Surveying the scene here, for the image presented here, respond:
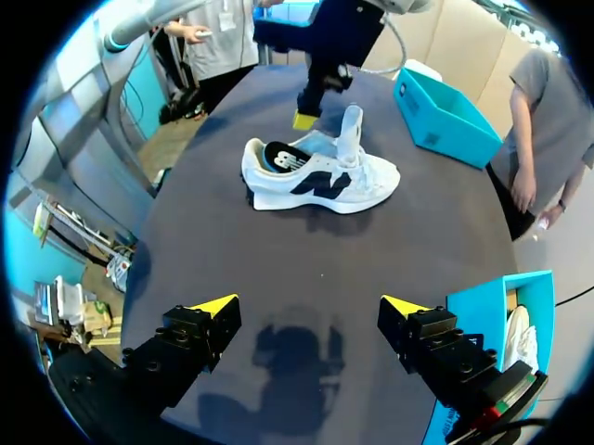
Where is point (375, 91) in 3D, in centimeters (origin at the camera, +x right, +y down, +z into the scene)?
(26.3, -55.0, 61.4)

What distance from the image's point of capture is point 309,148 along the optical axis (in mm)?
312

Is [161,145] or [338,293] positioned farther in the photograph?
[161,145]

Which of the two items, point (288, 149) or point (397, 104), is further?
point (397, 104)

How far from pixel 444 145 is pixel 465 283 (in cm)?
38.5

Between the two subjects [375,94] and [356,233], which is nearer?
[356,233]

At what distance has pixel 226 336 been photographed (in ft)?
0.269

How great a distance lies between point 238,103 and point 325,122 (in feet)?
1.035

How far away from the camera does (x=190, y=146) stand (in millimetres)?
432

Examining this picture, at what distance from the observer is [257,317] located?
0.271 metres

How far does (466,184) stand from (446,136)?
14.8cm

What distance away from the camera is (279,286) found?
294 mm

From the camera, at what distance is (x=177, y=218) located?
337 mm

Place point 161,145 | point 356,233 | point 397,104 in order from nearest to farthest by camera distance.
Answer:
point 356,233 → point 397,104 → point 161,145

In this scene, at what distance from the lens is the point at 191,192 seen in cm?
36.6

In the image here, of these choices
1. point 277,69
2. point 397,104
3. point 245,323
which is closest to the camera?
point 245,323

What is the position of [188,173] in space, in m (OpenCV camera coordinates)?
(-0.289, -0.129, 0.389)

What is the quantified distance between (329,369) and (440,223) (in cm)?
35.6

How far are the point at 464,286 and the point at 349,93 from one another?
2.297 ft

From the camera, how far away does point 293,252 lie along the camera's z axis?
0.320 m

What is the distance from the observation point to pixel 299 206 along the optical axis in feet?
1.177

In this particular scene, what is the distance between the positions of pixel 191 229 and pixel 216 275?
0.111m

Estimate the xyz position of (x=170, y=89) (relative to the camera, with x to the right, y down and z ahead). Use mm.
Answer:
(-1925, -1910, 1642)
